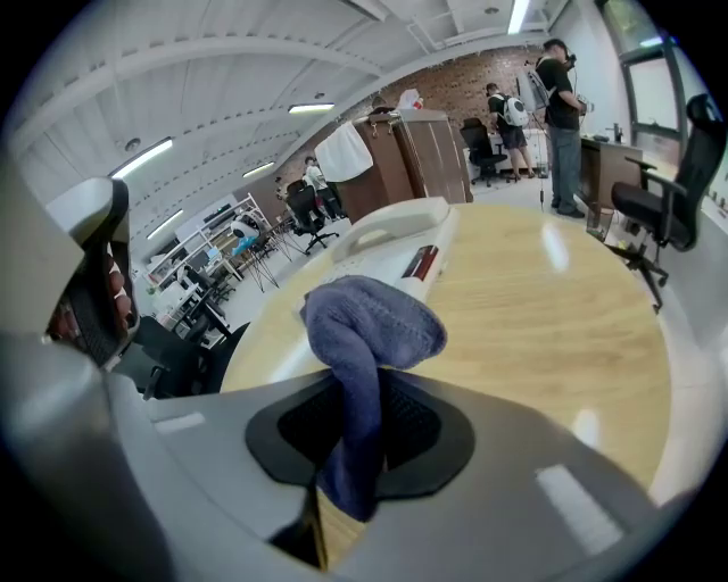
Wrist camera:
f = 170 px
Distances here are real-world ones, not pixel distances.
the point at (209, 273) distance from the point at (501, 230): 477.0 centimeters
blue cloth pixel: (373, 322)
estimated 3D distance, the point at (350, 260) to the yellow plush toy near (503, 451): No yellow plush toy in this image
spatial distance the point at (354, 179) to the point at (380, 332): 90.9 centimeters
